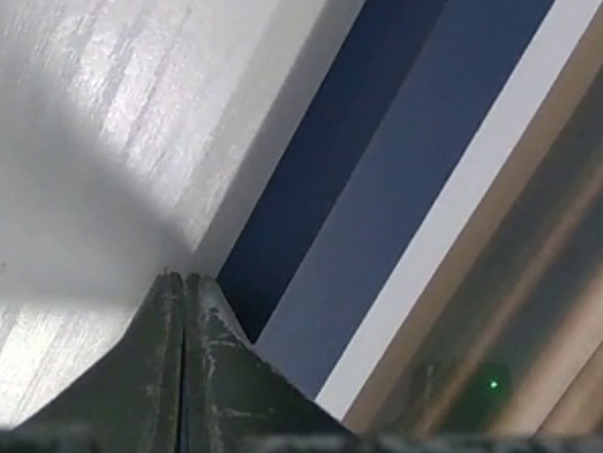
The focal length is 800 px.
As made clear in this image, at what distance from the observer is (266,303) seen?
144 millimetres

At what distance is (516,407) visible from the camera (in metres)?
0.228

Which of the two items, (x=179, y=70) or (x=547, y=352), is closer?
(x=179, y=70)

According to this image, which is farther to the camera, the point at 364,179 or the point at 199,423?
the point at 364,179

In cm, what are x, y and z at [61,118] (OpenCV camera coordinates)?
(-3.8, -1.7, 12.0)

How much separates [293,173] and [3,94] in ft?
0.175

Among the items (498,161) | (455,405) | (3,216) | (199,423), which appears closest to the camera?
(199,423)

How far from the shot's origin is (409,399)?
7.92 inches

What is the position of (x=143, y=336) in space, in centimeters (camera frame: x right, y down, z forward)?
(-2.3, 1.5, 11.0)

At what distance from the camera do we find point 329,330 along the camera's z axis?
15.5cm

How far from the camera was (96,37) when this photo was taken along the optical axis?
11.7cm

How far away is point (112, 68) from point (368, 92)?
4.4 cm

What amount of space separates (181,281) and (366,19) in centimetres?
5.6

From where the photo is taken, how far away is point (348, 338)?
0.523ft

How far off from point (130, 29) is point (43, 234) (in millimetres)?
37

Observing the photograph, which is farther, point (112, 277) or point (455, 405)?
point (455, 405)

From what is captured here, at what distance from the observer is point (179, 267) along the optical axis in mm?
144

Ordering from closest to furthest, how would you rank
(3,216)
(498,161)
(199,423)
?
(199,423) → (3,216) → (498,161)

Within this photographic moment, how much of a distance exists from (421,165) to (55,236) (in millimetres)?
66

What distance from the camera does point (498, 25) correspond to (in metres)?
0.141

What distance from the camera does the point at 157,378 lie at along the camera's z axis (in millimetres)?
95

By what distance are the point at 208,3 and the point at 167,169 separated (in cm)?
2.9

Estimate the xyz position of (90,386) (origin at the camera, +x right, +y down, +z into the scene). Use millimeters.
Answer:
(-25, 19, 91)
